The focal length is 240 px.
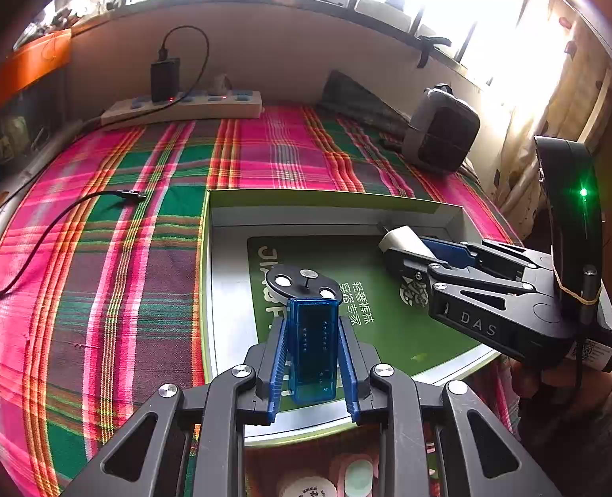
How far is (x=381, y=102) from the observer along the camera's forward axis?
380 mm

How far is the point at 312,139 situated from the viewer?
311 millimetres

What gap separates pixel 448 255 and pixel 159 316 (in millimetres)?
211

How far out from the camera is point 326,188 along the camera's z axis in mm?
238

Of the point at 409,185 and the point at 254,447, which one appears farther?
the point at 409,185

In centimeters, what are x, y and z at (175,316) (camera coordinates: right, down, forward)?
(-7.7, 3.9, 12.6)

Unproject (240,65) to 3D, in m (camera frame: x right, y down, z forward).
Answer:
(-0.114, -0.321, 0.329)

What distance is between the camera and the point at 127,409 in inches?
3.27

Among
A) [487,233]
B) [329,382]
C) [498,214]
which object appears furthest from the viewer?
[498,214]

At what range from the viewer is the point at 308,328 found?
0.108 m

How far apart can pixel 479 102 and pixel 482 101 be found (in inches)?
0.65

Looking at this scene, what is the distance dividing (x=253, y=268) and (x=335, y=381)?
0.089 metres

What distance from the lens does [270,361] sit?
83 mm

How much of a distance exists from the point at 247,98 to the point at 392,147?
0.243 meters

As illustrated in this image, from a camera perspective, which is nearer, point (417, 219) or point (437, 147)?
point (417, 219)

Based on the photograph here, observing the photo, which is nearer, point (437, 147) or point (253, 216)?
point (253, 216)

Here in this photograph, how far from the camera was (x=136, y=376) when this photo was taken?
9.7cm

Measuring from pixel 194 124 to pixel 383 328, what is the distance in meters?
0.330

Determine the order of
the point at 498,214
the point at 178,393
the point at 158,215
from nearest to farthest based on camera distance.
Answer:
the point at 178,393, the point at 158,215, the point at 498,214

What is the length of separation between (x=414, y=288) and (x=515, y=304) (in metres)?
0.099

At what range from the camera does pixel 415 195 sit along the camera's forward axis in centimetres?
28.2

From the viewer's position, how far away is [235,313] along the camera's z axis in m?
0.136

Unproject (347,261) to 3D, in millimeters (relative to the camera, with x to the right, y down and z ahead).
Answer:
(31, 9, 181)
